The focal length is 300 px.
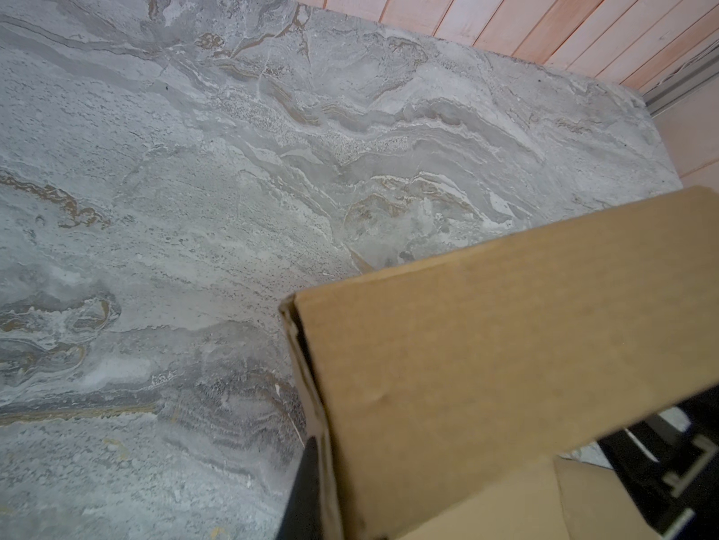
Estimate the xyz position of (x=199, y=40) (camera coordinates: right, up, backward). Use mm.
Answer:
(-141, 187, -256)

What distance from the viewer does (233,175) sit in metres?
0.234

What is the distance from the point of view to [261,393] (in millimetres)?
197

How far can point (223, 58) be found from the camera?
0.261 meters

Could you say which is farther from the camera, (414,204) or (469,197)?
(469,197)

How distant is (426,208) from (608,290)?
22.2 cm

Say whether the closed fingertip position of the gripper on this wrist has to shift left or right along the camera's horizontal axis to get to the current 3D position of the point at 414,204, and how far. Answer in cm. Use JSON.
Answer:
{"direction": "right", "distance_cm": 6.2}

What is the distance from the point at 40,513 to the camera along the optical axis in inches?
5.38

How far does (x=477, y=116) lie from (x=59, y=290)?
1.405 feet

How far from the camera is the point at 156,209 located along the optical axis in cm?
20.3

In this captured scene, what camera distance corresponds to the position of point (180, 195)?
0.212 m

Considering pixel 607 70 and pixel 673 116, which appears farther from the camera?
pixel 673 116

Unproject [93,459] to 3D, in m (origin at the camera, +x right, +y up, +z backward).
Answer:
(-0.148, -0.099, -0.151)

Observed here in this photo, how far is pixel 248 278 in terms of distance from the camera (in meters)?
0.215

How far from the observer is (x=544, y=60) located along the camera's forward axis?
0.488 metres

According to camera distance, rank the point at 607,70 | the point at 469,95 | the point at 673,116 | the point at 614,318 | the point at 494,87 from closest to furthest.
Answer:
1. the point at 614,318
2. the point at 469,95
3. the point at 494,87
4. the point at 607,70
5. the point at 673,116

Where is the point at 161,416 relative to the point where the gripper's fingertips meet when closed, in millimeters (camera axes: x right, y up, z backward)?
(-110, -29, -78)

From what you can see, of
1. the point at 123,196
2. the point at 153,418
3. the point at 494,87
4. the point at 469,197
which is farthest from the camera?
the point at 494,87

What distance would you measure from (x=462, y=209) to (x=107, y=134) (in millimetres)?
314

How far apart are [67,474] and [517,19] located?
599 mm

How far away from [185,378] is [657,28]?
72.3cm

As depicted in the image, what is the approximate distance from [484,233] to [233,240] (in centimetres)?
24.8

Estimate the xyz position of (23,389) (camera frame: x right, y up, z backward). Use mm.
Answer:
(-186, -62, -147)

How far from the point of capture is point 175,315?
0.619ft

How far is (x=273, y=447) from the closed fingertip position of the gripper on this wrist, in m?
0.122

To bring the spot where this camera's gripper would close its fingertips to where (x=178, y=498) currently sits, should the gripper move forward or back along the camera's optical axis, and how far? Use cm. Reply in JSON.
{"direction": "forward", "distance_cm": 7.1}

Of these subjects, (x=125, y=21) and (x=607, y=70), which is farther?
(x=607, y=70)
